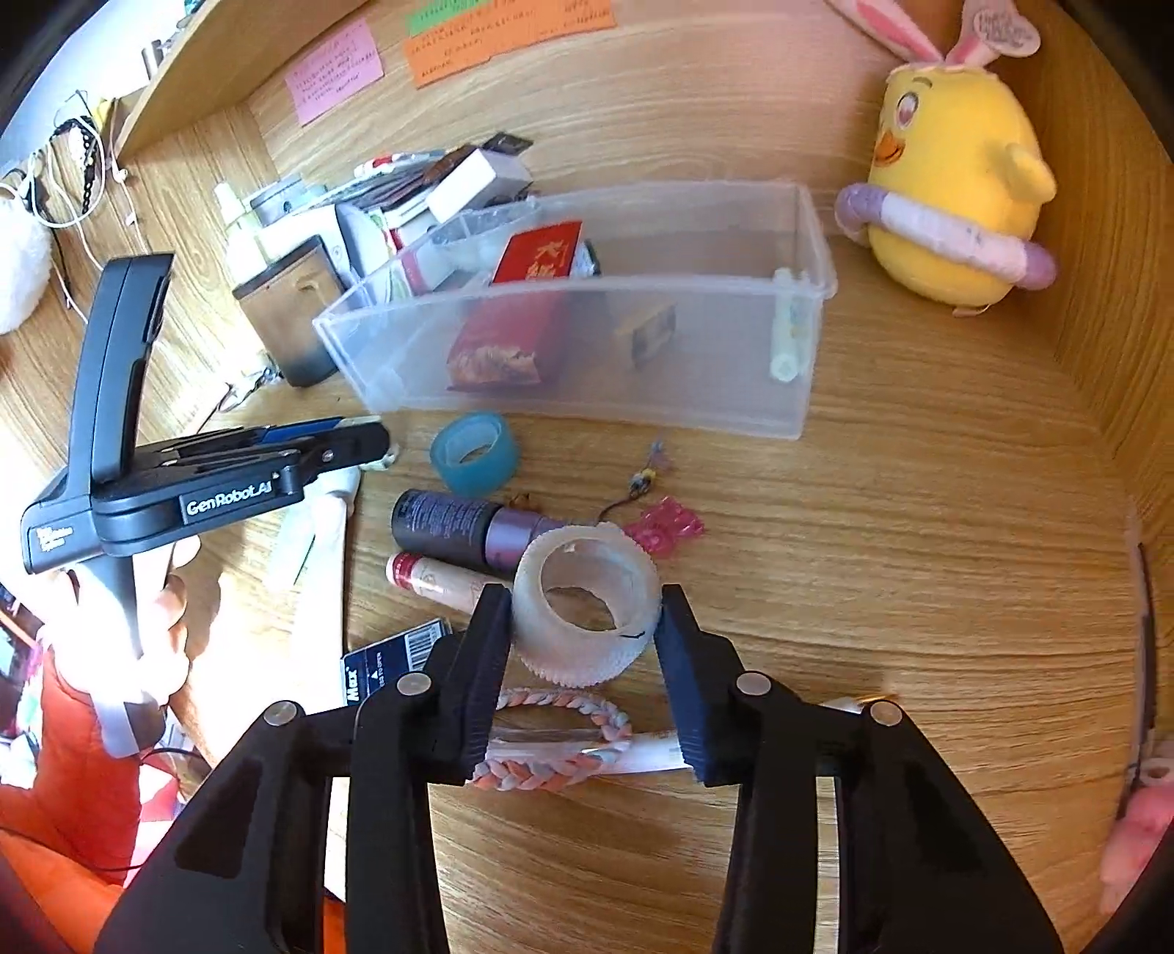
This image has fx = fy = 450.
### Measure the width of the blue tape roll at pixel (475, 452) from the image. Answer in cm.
3.9 centimeters wide.

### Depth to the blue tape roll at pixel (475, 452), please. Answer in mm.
It's 210 millimeters away.

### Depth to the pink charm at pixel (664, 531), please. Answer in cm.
16.1 centimeters.

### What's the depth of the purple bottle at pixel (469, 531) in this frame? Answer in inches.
Around 6.1 inches.

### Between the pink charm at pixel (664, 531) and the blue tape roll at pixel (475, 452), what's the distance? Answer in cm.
Approximately 9.9 centimeters.

